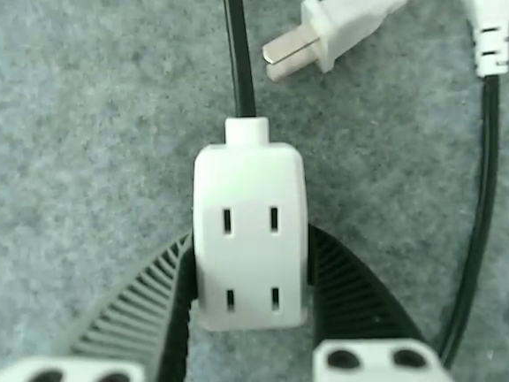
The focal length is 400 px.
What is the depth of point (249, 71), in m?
0.099
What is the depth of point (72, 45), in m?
0.108
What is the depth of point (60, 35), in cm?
10.8
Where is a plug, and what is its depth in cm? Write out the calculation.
Location: (250, 217)
Edge pixels: (250, 118), (250, 328)
Span in the image = 328 − 118 = 210 px
Physical span ≈ 4.9 cm
Depth = focal length × physical span / span in the image = 400 × 4.9 / 210 = 9.3 cm
